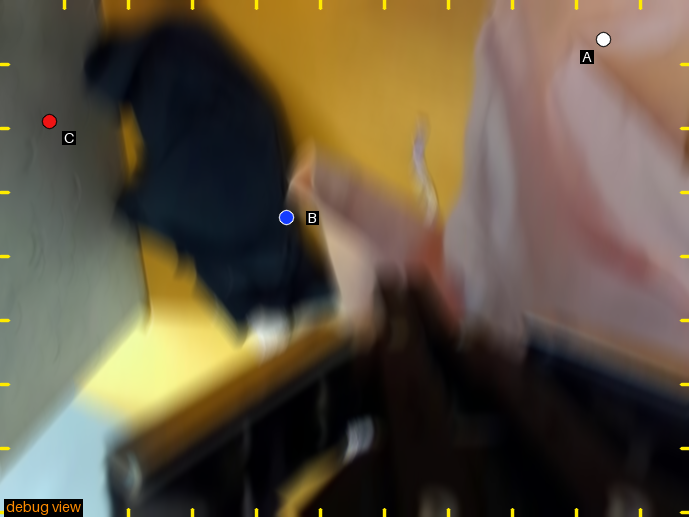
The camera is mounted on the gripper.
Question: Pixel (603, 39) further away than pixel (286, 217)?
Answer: no

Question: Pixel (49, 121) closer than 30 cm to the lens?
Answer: no

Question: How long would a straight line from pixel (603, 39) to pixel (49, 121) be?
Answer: approximately 43.8 cm

